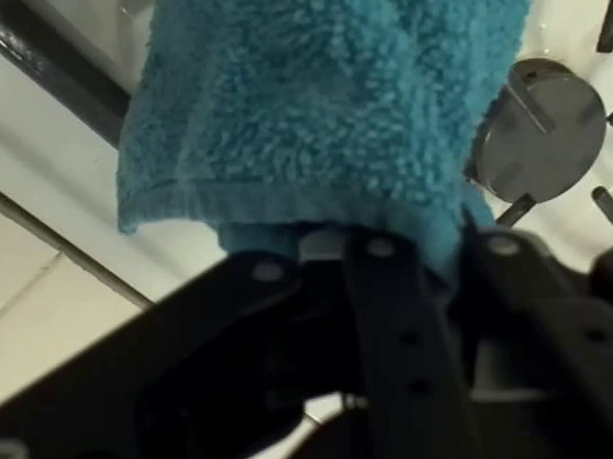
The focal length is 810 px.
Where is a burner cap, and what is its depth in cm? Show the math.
Pixel: (530, 163)
Opposite edges: (506, 201), (575, 75)
Apparent size = √((575 − 506)² + (201 − 75)²) = 144 px
Actual size ≈ 6.6 cm
Distance = focal length × actual size ÷ apparent size = 810 × 6.6 ÷ 144 = 37.1 cm
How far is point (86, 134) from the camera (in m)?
0.314
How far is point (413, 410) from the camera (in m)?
0.084
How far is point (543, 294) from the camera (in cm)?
11.0
